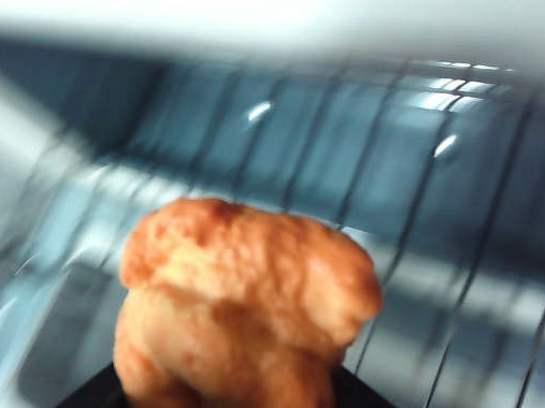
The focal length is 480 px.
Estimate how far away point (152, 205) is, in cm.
30.0
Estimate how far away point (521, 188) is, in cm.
22.1
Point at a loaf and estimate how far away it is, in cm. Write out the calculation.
Pixel: (245, 315)
Edges: (114, 347), (347, 347)
Apparent span = 347 - 114 = 233 px
Actual span ≈ 4.6 cm
Distance from the camera = focal length × actual span / apparent span = 480 × 4.6 / 233 = 9.5 cm
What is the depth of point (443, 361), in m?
0.220
